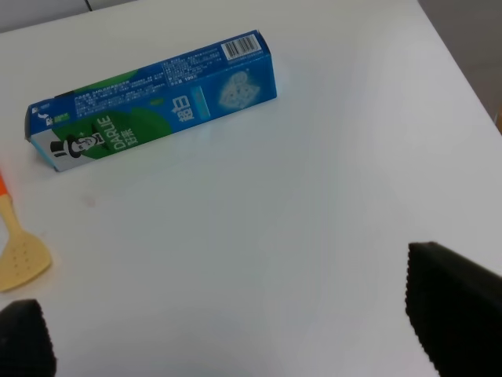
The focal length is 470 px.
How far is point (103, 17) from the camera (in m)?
0.60
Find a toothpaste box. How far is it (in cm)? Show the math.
Location: (115, 114)
Opposite edges: (31, 143), (271, 62)
Apparent span = √((271 - 31)² + (143 - 62)²) = 253 px
Physical span ≈ 22.6 cm
Distance from the camera = focal length · physical span / apparent span = 470 · 22.6 / 253 = 42.0 cm
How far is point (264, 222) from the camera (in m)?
0.39
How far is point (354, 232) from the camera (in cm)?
37.8
